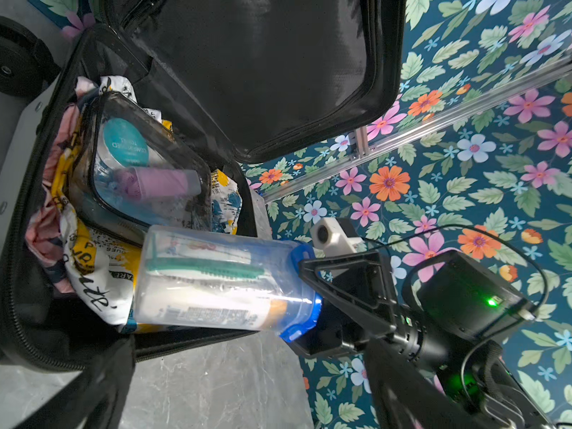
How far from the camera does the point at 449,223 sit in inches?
31.01

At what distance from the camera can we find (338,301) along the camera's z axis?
7.96 inches

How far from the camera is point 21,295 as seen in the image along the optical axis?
126mm

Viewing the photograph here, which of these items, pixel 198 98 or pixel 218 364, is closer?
pixel 198 98

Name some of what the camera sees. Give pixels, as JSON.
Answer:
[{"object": "clear black-edged pouch", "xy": [145, 174]}, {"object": "clear container", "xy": [212, 282]}]

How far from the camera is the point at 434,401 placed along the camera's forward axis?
0.067 m

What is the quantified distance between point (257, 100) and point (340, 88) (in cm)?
14.6

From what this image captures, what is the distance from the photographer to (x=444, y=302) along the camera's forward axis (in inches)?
10.09

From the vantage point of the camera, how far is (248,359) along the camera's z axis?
0.501m

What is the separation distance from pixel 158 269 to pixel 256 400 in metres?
0.461

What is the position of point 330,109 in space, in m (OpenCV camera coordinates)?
(0.080, -0.184, 0.468)

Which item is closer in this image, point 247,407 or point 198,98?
point 198,98

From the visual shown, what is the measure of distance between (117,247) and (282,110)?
1.154ft

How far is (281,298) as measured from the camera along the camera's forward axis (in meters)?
0.195

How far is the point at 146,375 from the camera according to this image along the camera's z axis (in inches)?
11.05

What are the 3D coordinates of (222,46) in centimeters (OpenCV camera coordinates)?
(-9.0, -21.9, 32.6)

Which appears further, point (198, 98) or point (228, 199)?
point (228, 199)

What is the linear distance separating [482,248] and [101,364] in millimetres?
900
